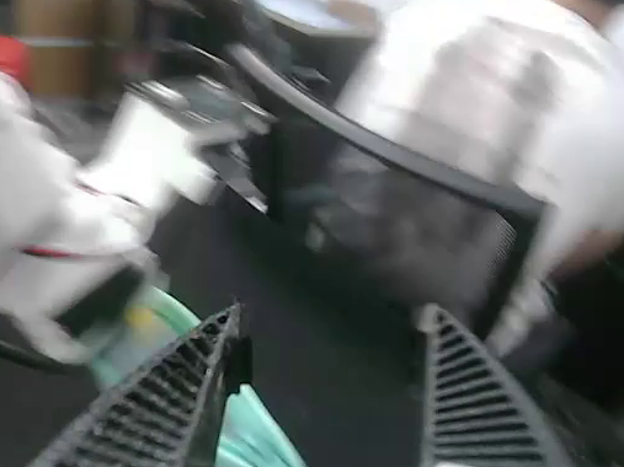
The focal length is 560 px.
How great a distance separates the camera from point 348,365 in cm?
49.7

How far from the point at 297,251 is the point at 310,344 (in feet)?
0.453

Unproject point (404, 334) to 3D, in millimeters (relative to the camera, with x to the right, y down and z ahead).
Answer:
(89, 98, 547)

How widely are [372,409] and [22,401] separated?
0.865 feet

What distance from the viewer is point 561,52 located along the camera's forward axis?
0.548 m

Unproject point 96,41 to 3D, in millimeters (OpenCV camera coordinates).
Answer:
(-874, -782, 2245)

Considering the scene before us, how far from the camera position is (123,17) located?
7.394 feet

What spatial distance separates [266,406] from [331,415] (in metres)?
0.053

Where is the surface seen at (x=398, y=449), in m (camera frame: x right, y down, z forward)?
(0.066, 0.167, 0.438)

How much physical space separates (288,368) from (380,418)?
8.6 cm

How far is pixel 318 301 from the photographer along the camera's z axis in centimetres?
55.9

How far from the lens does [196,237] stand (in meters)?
0.601

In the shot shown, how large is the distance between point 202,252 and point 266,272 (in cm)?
7.0

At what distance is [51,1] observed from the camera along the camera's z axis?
206.6 centimetres

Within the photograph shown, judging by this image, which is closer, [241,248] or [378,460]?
[378,460]

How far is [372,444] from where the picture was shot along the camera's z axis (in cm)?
43.6

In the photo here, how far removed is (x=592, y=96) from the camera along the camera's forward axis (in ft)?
1.747

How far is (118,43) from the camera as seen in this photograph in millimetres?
2300

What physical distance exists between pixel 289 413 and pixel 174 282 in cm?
17.6

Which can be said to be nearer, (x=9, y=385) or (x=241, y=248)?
(x=9, y=385)
